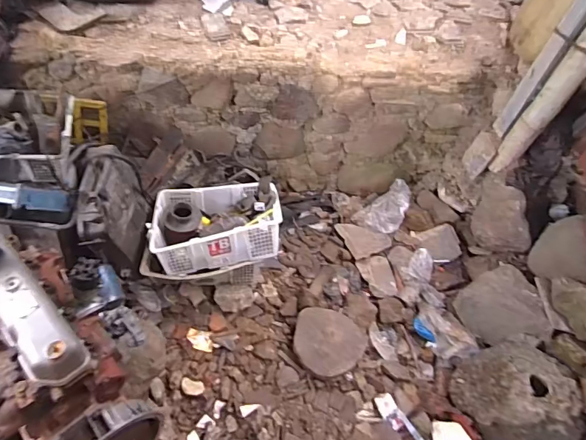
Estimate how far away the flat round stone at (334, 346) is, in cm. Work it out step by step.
Endpoints: (292, 342), (367, 342)
Actual size ≈ 28.1 cm
Size in pixels = 367 - 292 = 75 px
Focal length ≈ 430 px
Distance = focal length · actual size / size in pixels = 430 · 28.1 / 75 = 161.1 cm
